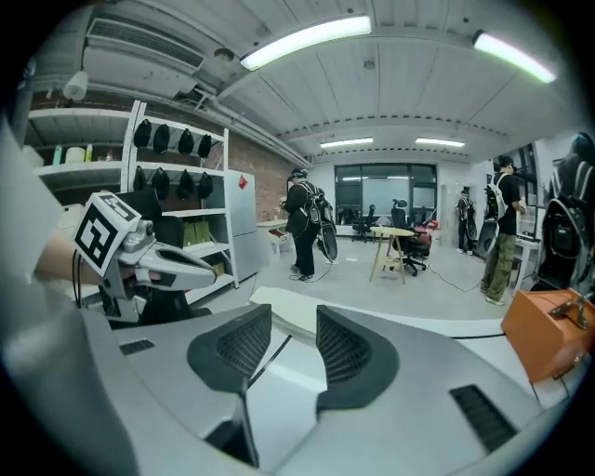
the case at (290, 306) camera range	0.24 m
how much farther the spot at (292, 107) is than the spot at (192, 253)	0.75 m
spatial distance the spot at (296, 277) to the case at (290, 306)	1.84 m
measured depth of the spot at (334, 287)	1.73 m
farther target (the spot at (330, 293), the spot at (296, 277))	the spot at (296, 277)
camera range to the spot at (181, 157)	1.40 m
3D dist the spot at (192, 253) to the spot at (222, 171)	0.95 m
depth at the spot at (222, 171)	1.39 m
